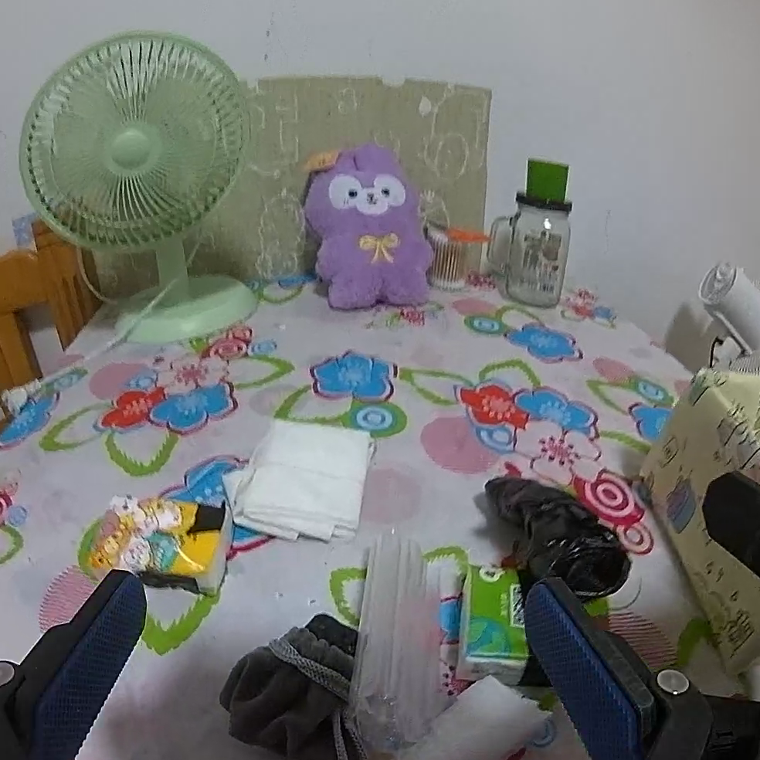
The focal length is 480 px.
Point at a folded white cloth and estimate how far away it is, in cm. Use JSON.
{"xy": [309, 477], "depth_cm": 27.6}
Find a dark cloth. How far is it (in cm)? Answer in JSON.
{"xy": [286, 690], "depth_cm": 16.6}
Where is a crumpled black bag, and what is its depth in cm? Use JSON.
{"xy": [556, 531], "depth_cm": 19.8}
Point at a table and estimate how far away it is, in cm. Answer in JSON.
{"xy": [405, 381], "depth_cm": 40.5}
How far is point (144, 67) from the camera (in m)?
0.291
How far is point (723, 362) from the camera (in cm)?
61.8
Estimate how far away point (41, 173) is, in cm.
32.5
